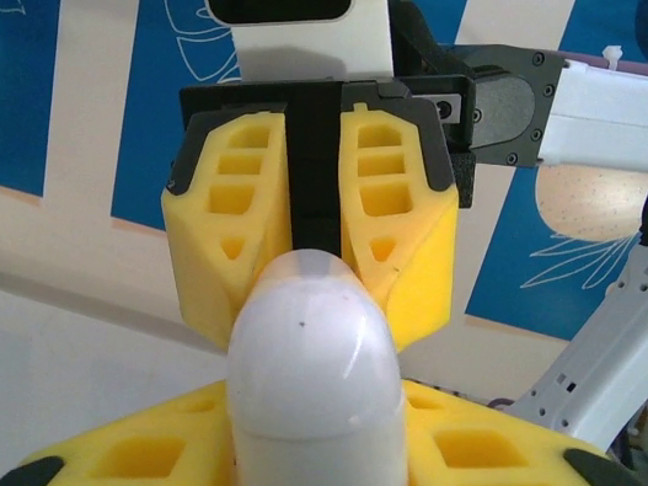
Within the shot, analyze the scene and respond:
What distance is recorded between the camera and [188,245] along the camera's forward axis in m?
0.098

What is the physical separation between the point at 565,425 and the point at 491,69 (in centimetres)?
27.9

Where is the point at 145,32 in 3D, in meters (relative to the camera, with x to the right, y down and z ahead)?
(-0.243, -0.287, 0.636)

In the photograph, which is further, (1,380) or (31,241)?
(31,241)

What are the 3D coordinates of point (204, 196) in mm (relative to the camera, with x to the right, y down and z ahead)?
(-26, -10, 105)

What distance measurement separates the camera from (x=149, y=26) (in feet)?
2.076

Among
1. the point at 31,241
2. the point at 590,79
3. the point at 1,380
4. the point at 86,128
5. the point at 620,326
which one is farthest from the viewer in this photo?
the point at 31,241

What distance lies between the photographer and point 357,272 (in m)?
0.089

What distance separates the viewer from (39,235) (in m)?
0.735

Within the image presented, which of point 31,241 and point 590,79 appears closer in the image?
point 590,79

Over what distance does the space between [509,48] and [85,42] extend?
0.624 m

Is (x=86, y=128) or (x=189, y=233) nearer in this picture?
(x=189, y=233)

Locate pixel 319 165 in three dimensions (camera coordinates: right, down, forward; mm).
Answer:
(-2, -25, 153)

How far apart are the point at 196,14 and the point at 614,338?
23.47 inches

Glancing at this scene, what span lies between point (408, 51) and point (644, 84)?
0.144 metres

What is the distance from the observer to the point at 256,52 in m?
0.153

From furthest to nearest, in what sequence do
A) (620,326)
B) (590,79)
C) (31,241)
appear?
1. (31,241)
2. (620,326)
3. (590,79)

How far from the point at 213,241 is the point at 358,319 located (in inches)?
1.73

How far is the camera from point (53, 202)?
71.8 centimetres

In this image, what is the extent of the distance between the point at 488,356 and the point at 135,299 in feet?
1.783

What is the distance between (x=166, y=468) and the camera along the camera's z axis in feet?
0.216

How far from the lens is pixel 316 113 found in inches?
5.75

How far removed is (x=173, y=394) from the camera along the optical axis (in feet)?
1.894
